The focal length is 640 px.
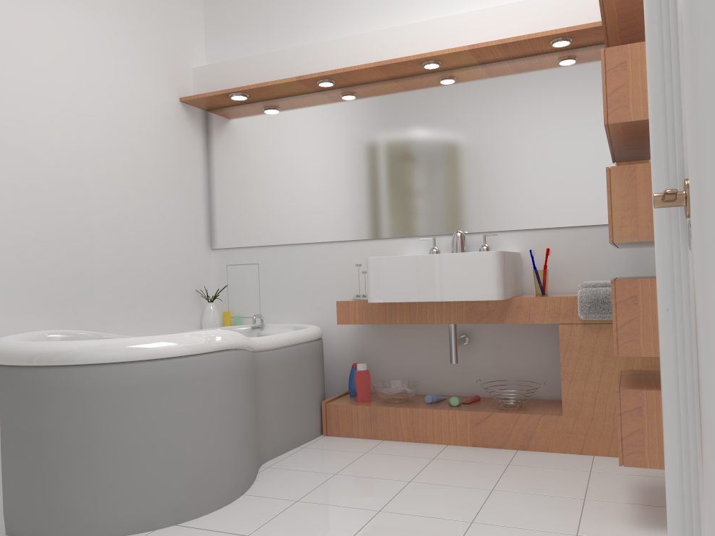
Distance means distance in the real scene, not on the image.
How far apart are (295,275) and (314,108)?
1.00 meters

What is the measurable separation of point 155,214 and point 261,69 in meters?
1.05

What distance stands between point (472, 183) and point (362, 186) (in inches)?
25.0

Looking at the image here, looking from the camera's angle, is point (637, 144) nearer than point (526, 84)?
Yes

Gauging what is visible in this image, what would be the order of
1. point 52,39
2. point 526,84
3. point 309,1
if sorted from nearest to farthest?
point 52,39 → point 526,84 → point 309,1

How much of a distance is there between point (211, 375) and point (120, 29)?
2117 millimetres

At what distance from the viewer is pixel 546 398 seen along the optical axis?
324cm

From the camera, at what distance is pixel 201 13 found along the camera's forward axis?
13.3ft

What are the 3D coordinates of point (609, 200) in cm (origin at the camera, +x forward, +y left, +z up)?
(203, -80, 22)

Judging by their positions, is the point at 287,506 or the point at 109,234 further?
the point at 109,234

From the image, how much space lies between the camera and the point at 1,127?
2732 millimetres

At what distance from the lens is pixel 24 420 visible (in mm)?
2132

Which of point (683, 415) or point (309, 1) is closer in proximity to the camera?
point (683, 415)

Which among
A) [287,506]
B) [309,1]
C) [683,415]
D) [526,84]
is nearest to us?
[683,415]

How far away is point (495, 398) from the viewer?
3078 millimetres

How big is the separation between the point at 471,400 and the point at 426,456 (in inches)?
18.2

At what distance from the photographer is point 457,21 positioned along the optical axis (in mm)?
3274

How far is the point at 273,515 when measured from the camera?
226 cm

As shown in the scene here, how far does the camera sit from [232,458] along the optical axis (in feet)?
7.94

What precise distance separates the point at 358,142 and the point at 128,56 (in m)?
1.33

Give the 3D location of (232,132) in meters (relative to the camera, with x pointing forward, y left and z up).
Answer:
(3.98, 0.78, 0.85)

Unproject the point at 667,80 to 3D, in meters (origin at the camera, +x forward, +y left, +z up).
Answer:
(1.15, -0.56, 0.34)

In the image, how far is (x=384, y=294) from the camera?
301 centimetres
